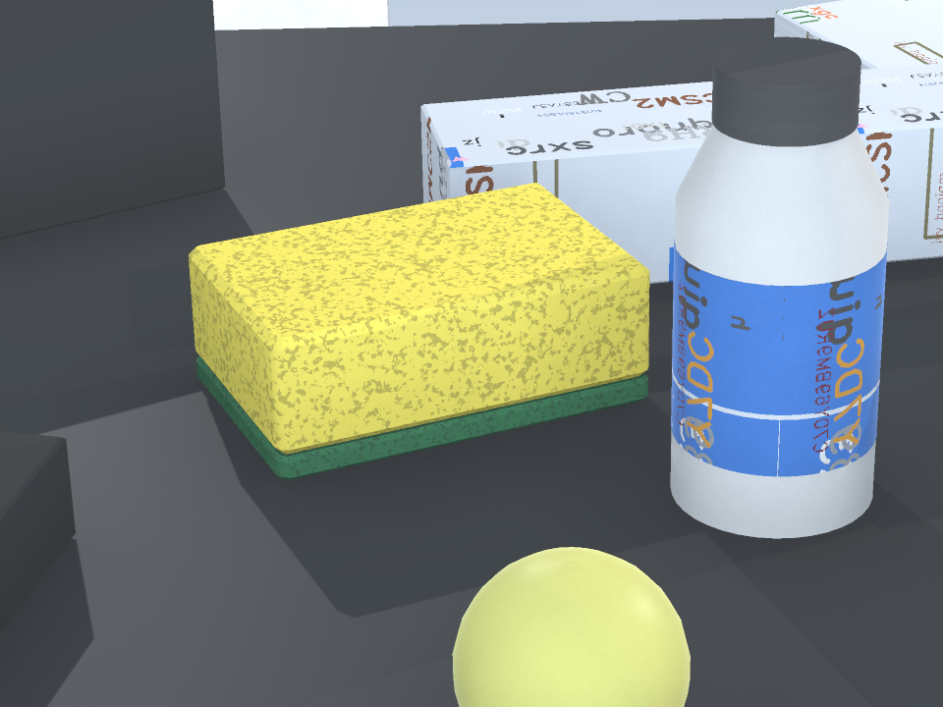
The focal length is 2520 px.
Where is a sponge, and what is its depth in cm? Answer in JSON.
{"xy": [417, 327], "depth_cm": 56.0}
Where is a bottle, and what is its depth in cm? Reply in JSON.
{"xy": [778, 298], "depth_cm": 51.2}
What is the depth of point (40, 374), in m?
0.614
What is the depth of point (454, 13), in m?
3.292
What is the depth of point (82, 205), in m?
0.699
